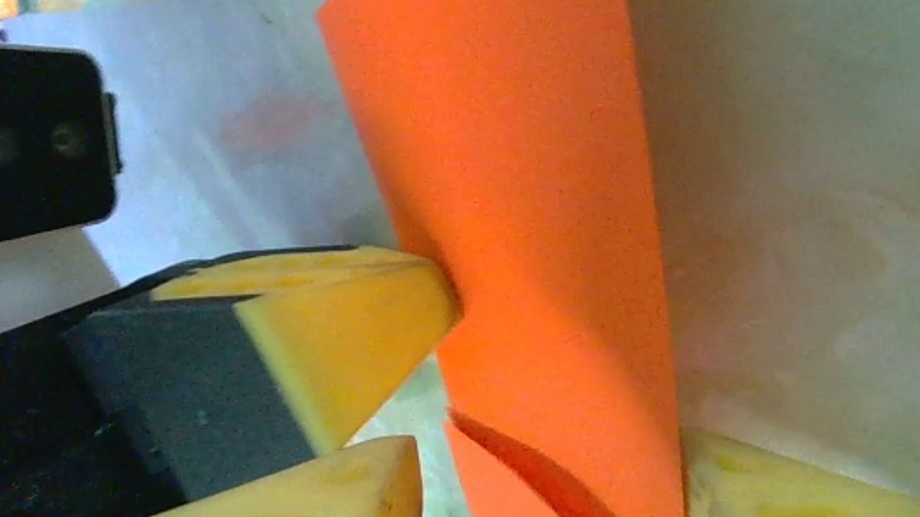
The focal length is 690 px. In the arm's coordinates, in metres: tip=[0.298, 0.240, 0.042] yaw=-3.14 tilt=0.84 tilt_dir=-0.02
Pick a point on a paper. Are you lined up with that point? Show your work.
Paper: pixel (481, 48)
Spot straight below the gripper: (657, 380)
Offset right in the image ≈ -0.039 m
Offset up in the image ≈ 0.047 m
Image right, in the arm's axes = (cos(yaw), sin(yaw)) = (cos(-3.14), sin(-3.14)) = (-1.000, -0.002)
Image up, in the arm's axes = (-sin(yaw), cos(yaw)) = (0.002, -1.000)
Move = offset right × image right + offset up × image up = -0.039 × (-1.000, -0.002) + 0.047 × (0.002, -1.000) = (0.039, -0.047) m
Target = tip + move = (0.298, 0.240) + (0.039, -0.047) = (0.337, 0.193) m
Length of the move = √(0.039² + (-0.047)²) = 0.061 m
Lined up (within 0.02 m)? 0.061 ≥ 0.02, so no
